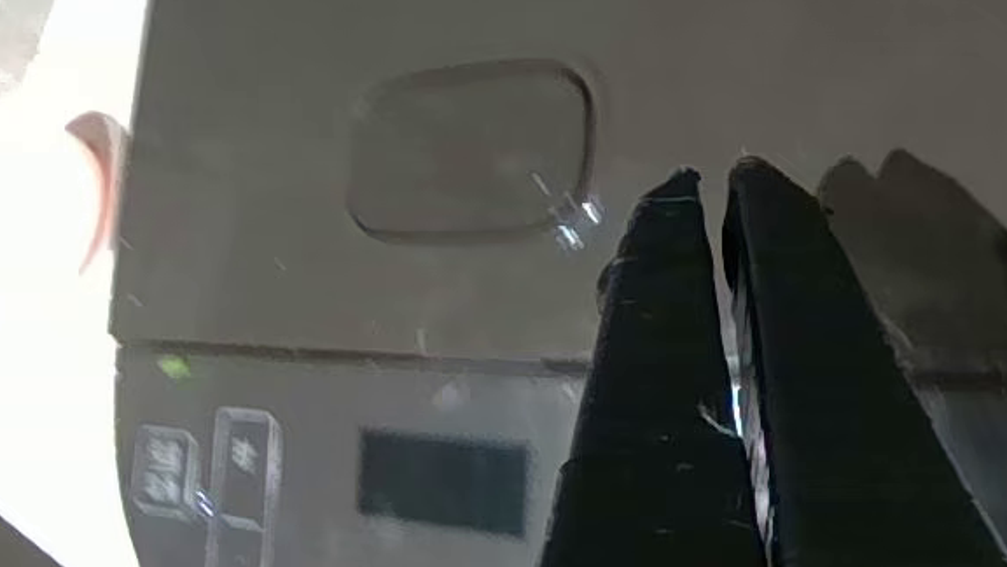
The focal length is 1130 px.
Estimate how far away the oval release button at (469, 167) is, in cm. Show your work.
Real span ≈ 3.4 cm
Opposite edges: (469, 246), (471, 64)
Span in pixels = sqrt((471 - 469)^2 + (246 - 64)^2) = 182 px
Distance = focal length * real span / span in pixels = 1130 * 3.4 / 182 = 21.1 cm
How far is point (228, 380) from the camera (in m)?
0.240
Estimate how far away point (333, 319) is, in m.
0.224
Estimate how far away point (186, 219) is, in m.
0.257
